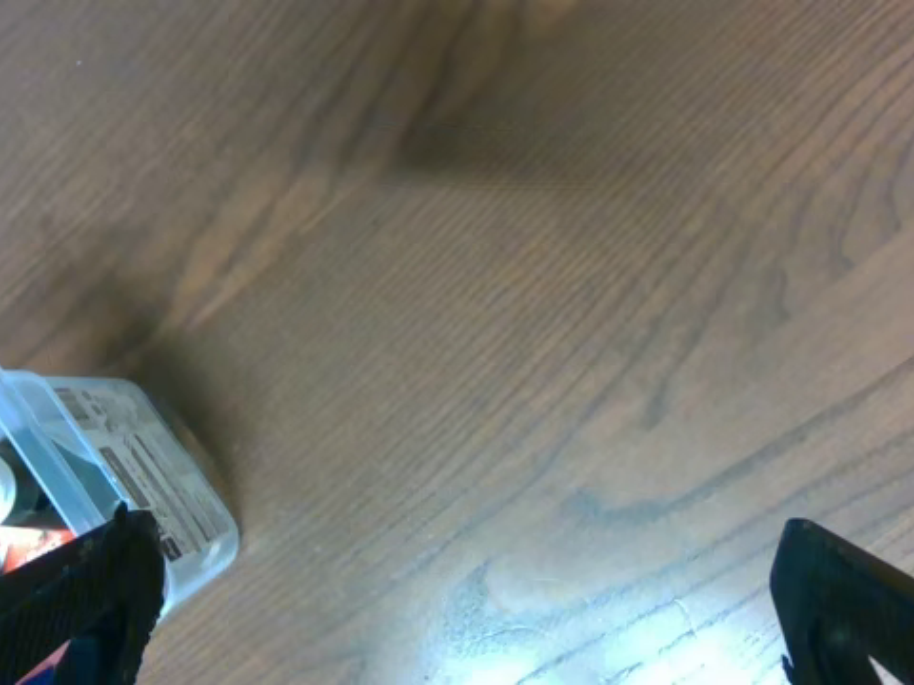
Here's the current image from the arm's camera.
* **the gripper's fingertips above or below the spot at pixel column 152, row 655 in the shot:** above
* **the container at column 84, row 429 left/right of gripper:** left
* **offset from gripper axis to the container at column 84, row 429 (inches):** left: 6.0 and down: 2.5
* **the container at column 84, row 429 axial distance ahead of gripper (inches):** 5.3
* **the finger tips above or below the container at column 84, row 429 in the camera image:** below
